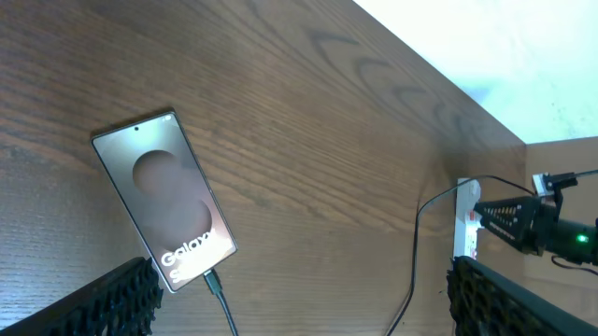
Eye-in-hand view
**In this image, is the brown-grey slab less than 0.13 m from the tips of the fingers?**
no

